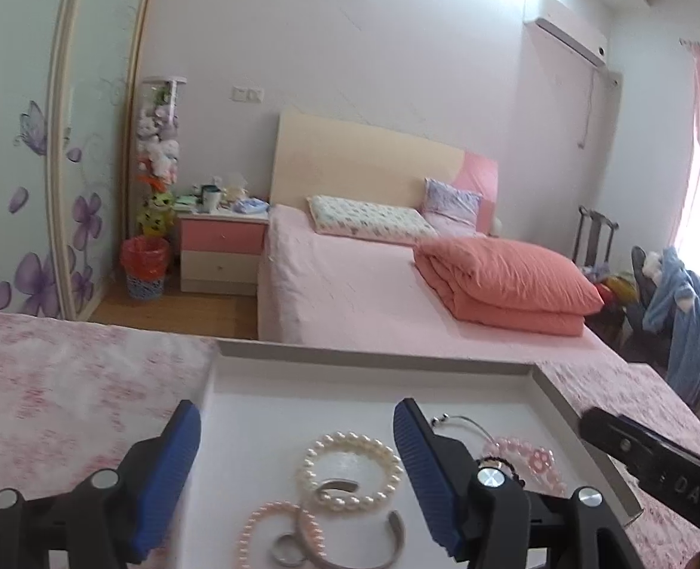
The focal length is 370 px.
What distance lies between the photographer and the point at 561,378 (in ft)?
1.332

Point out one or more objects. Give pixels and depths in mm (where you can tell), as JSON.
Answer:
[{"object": "silver cuff", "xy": [359, 566], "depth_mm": 160}, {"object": "white pearl bracelet", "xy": [349, 473]}, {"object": "white tray", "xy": [359, 361], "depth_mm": 308}, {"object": "pink pearl bracelet", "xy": [261, 560]}]

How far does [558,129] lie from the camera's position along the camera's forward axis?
2376 millimetres

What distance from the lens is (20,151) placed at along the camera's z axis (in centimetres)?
77.2

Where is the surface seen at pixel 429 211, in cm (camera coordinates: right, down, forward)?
(49.7, -45.2, 220.5)

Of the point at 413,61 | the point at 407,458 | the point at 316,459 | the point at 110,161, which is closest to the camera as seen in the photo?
the point at 407,458

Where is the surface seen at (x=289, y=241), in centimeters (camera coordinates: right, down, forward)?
(-26.1, -18.9, 159.3)

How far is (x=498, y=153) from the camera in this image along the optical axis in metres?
2.350

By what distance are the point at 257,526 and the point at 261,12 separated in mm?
2319

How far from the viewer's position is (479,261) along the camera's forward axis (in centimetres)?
121.6

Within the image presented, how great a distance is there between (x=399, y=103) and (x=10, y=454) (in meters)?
2.357

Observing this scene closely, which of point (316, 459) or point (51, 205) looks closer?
point (316, 459)

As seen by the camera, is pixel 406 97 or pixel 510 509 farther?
pixel 406 97

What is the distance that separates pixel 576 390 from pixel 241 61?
2.155m

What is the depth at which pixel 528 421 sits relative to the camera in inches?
12.34

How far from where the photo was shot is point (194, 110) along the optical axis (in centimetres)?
181.0

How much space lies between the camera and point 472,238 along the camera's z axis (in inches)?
57.03

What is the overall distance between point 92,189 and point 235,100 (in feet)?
3.085
